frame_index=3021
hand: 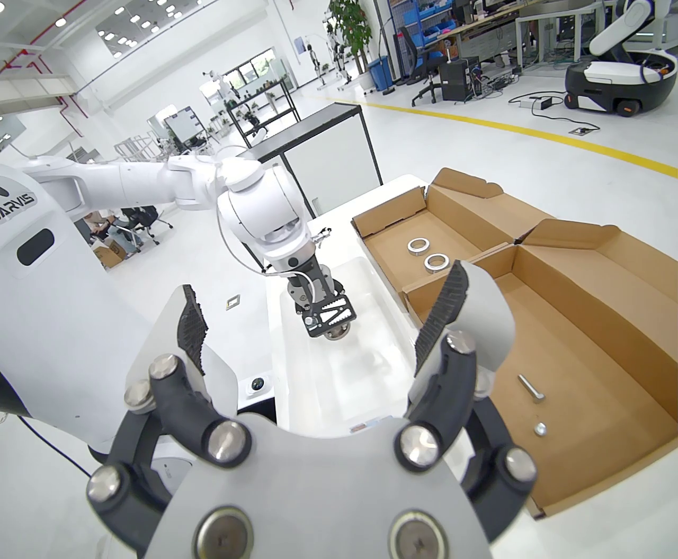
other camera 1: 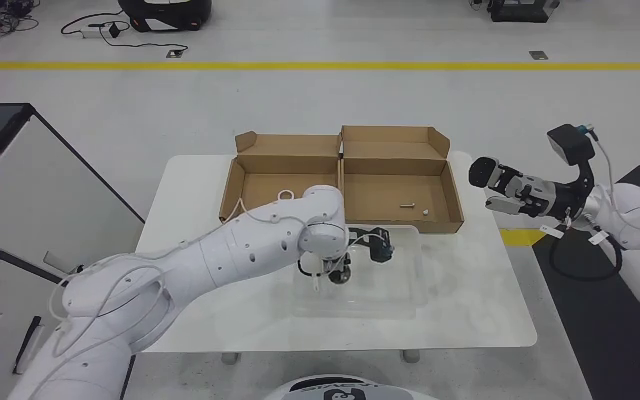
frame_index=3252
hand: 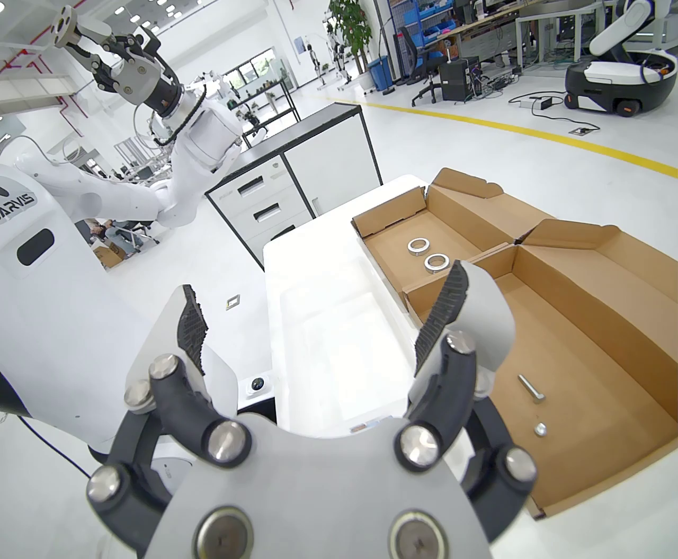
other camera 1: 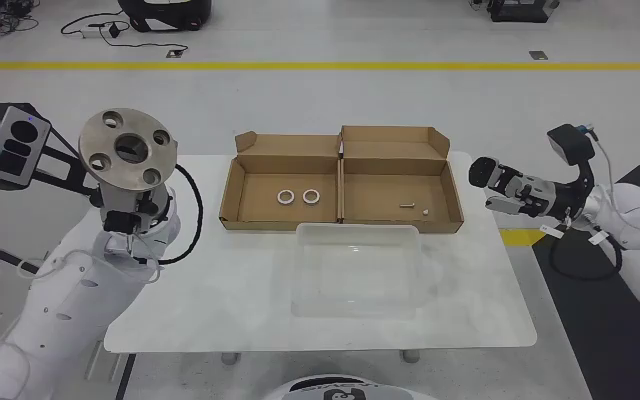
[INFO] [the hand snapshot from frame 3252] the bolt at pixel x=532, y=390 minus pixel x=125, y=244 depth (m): -3.28
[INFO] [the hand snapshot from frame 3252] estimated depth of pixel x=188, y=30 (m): 4.64
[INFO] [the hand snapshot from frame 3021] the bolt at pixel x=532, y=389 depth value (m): 0.32
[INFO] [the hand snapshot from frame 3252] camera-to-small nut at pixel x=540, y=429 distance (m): 0.29
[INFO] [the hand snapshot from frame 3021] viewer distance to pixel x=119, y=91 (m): 4.97
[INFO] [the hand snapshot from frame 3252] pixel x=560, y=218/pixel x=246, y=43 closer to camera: pixel x=560, y=218
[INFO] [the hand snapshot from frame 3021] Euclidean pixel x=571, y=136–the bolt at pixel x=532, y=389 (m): 2.40
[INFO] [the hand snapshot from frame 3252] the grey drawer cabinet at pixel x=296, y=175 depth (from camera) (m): 1.10
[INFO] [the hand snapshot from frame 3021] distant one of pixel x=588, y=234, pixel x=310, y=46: pixel x=310, y=46
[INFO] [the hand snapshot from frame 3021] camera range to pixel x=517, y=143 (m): 1.96
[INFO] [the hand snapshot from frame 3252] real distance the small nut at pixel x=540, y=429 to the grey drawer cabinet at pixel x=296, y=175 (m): 1.08
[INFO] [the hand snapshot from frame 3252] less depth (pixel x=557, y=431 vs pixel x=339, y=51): pixel x=557, y=431
